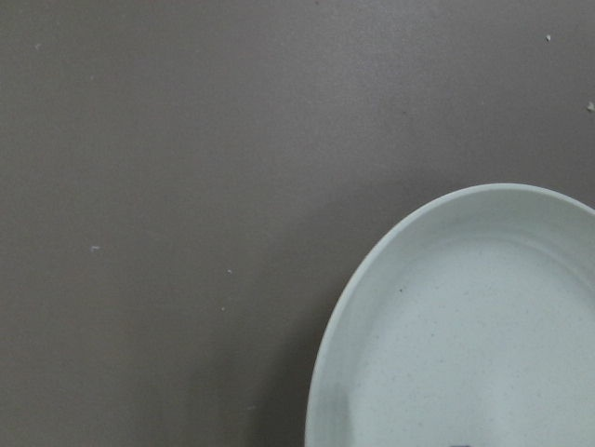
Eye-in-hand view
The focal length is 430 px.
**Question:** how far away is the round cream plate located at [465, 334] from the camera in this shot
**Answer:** 194 millimeters.

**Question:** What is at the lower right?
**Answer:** A pale, shallow round dish

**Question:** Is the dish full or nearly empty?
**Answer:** The dish looks nearly empty, with just a few specks in the part that shows.

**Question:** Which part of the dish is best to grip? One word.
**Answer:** Rim

